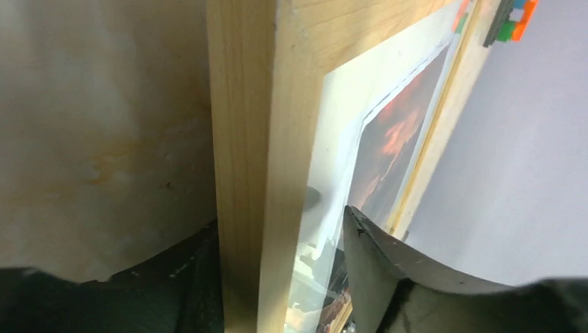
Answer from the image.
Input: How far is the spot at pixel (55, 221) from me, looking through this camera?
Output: 0.081 m
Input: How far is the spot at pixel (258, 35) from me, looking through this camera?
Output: 0.065 m
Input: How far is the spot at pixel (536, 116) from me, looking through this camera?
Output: 0.794 m
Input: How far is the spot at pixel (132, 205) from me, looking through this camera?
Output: 0.098 m
